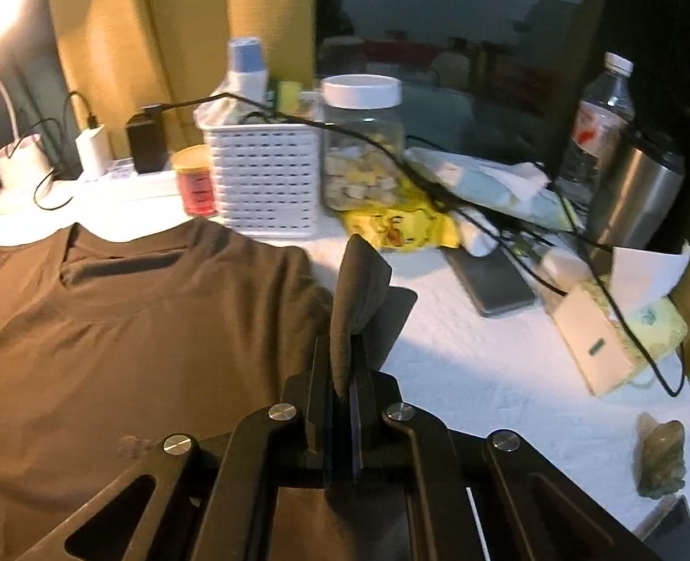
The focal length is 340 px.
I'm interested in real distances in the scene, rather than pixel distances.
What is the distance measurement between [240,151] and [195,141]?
0.560 feet

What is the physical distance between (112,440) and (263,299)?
152 mm

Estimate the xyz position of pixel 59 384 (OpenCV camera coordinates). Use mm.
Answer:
(-214, 85, 182)

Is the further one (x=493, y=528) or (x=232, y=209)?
(x=232, y=209)

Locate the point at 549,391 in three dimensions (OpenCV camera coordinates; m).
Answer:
(0.155, 0.087, 0.216)

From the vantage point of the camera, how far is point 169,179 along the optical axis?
1.122 feet

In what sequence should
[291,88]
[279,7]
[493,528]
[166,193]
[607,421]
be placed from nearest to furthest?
[493,528], [607,421], [279,7], [291,88], [166,193]

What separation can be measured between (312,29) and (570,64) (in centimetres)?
46.0

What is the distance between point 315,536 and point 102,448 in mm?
145

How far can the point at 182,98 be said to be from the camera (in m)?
0.32

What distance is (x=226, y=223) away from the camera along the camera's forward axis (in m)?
0.30

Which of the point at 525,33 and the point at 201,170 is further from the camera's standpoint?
the point at 525,33

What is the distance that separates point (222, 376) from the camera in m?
0.21

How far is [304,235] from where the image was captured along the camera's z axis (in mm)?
317

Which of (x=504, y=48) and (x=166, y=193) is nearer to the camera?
(x=166, y=193)

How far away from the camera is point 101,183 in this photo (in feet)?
1.06

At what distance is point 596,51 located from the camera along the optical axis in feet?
1.17

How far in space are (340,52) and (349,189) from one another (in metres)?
0.30

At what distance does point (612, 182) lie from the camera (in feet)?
0.85

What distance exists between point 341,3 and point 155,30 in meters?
0.28

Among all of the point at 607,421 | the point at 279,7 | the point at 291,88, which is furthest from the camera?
the point at 291,88

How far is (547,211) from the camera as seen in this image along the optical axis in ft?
0.93

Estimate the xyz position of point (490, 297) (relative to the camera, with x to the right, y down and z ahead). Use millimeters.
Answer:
(123, 16, 272)
